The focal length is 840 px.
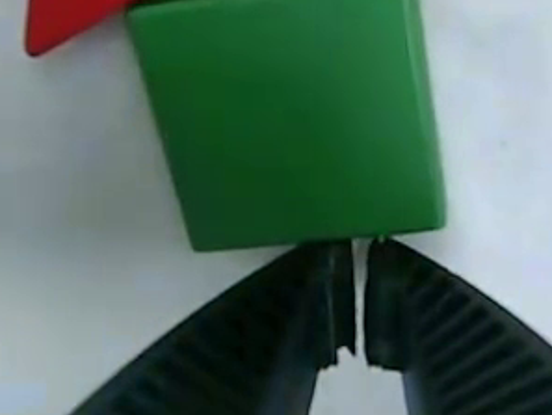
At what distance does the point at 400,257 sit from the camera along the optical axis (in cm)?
11.8

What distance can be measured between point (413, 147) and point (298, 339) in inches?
1.11

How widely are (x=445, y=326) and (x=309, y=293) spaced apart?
0.019m

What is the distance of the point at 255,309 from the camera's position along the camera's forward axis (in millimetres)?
111

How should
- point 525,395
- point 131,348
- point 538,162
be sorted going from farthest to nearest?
point 131,348
point 538,162
point 525,395

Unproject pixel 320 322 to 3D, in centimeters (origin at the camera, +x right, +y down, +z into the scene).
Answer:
(0.6, 1.6, 11.5)

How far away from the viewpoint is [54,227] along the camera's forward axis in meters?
0.131

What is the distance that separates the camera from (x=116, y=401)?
97 mm

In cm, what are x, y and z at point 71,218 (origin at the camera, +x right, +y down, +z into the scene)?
(-3.0, 0.1, 13.0)

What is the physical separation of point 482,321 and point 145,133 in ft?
0.174

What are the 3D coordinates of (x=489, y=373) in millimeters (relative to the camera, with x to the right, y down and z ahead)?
(24, 19, 95)

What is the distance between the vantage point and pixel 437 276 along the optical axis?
0.113m

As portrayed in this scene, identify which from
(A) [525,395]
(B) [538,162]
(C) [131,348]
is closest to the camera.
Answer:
(A) [525,395]

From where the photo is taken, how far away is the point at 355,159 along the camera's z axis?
0.350ft

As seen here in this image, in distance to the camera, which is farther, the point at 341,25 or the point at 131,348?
the point at 131,348

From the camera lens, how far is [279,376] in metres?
0.101

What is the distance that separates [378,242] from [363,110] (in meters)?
0.025

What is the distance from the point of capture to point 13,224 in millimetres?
132

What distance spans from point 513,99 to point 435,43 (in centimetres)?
1.3

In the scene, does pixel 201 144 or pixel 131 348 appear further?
pixel 131 348

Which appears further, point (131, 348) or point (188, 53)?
point (131, 348)

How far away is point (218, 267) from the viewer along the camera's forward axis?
0.130 metres
